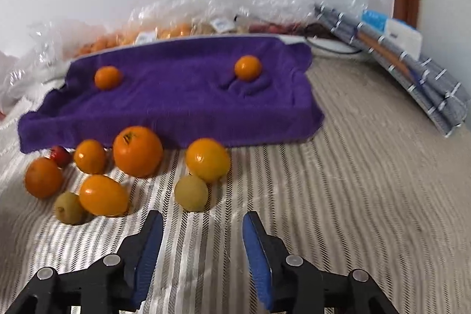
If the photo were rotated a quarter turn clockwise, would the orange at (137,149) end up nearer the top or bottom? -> top
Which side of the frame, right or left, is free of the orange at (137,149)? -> right
